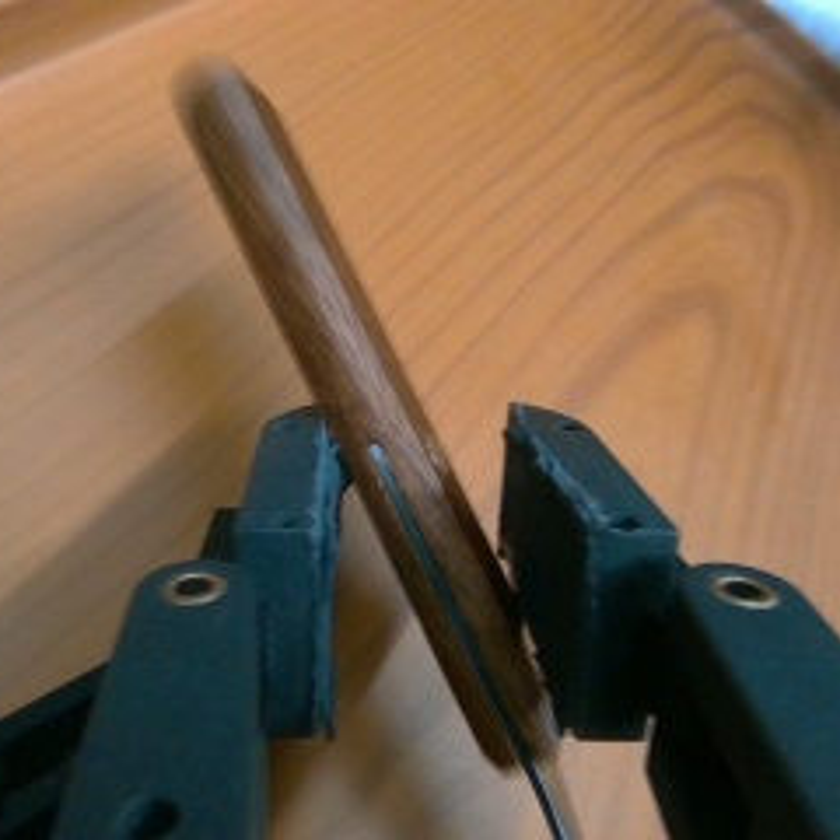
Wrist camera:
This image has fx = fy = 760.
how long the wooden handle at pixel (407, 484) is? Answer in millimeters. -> About 88 mm
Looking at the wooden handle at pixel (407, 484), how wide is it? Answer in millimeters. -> About 10 mm
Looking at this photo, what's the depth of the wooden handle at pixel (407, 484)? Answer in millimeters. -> About 86 mm
